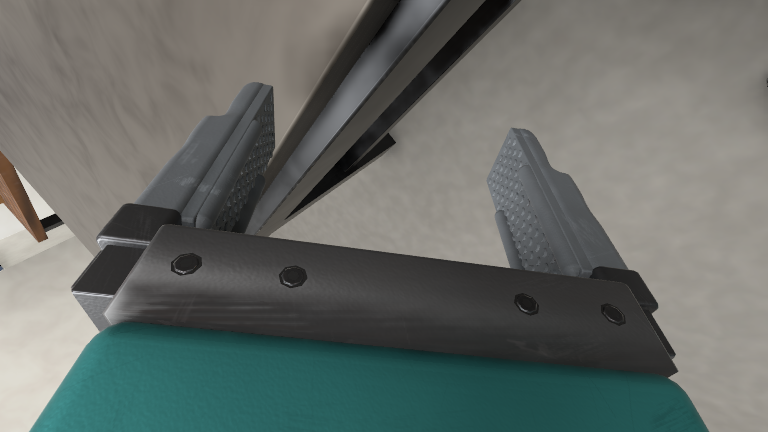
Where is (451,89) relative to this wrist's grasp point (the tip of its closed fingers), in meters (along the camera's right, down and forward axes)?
(0.192, -0.330, 0.873)

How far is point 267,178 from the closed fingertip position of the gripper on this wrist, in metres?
0.118

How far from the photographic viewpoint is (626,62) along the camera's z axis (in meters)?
0.769

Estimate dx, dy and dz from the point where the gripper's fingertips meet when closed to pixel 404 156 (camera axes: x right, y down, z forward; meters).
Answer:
(0.069, -0.175, 1.095)

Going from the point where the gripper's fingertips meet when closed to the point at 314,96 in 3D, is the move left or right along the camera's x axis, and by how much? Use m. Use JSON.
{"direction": "left", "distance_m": 0.035}

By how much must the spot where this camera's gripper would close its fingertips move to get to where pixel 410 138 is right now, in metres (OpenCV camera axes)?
(0.086, -0.226, 1.041)

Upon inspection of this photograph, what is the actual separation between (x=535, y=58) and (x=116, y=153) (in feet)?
2.865

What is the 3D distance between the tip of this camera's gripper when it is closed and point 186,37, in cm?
13.4

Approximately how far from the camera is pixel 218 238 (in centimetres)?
6.5

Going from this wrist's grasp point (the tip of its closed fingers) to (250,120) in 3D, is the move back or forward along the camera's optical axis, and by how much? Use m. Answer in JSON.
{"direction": "back", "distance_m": 0.035}

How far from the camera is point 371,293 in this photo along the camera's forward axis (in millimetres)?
62

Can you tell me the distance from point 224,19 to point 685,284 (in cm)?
119.0

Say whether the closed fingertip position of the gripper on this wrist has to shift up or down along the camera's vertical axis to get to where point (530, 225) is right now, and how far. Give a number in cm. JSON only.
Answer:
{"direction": "down", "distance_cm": 3.6}

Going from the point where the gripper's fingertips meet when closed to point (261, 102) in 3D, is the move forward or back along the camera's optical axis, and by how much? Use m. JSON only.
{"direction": "back", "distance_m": 0.026}

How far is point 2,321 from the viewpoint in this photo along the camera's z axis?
14.218 ft

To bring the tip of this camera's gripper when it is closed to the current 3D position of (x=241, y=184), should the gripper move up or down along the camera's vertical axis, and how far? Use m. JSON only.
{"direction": "down", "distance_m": 0.023}

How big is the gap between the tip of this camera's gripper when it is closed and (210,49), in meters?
0.114

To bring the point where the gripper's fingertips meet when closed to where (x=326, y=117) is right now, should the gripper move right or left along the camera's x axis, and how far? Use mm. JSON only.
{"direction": "left", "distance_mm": 34}

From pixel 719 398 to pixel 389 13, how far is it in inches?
57.90

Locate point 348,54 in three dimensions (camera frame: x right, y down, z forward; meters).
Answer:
(-0.015, -0.068, 0.149)
